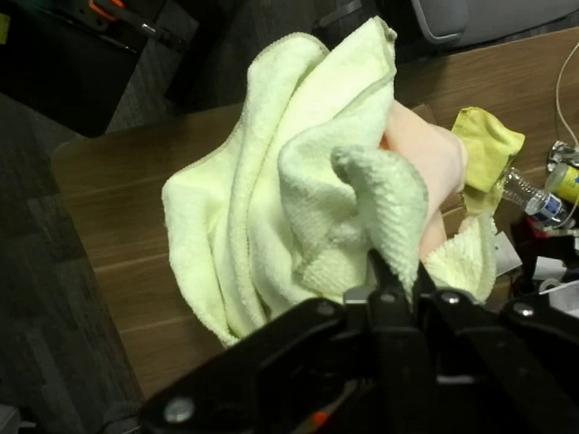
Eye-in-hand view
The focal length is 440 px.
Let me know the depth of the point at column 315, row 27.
1517 mm
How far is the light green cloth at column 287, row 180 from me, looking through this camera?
165 mm
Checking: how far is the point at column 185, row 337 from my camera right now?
1070 mm
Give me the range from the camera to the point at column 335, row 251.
157 mm
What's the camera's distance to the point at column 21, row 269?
1785 mm
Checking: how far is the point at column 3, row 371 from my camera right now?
1915 mm
